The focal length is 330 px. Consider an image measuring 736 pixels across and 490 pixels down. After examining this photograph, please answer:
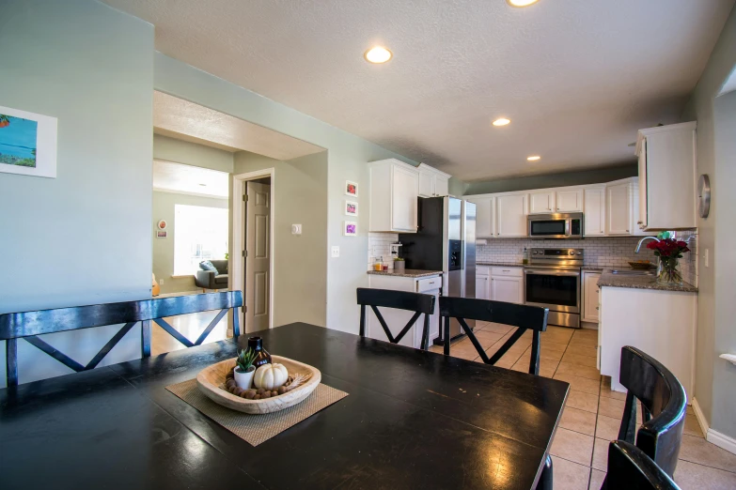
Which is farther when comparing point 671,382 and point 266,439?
point 266,439

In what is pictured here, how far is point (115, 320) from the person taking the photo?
149 cm

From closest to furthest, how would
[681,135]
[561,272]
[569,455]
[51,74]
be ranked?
1. [51,74]
2. [569,455]
3. [681,135]
4. [561,272]

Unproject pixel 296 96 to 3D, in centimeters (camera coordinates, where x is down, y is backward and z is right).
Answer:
(-122, -273, -59)

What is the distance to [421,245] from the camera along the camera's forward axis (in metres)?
4.40

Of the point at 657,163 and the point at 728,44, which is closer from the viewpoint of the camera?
the point at 728,44

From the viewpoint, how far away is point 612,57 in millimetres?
2100

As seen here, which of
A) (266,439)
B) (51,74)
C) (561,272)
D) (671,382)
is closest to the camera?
(671,382)

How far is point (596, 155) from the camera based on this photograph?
4387 millimetres

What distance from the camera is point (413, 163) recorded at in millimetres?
4793

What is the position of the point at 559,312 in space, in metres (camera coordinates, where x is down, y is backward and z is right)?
(1.03, -5.08, 2.93)

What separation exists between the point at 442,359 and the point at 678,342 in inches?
92.5

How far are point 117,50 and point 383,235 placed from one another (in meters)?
3.04

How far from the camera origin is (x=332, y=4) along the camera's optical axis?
65.9 inches

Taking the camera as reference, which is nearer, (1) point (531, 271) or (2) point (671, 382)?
(2) point (671, 382)

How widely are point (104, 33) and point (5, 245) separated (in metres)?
1.17

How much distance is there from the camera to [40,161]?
1.56 metres

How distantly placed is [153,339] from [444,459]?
4.43 meters

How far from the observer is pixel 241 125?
2.72 metres

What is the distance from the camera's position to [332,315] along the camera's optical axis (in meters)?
3.43

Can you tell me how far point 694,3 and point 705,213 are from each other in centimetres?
131

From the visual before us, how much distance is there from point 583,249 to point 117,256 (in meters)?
6.08

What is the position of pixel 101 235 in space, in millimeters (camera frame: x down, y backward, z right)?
(-51, -1729, -1383)
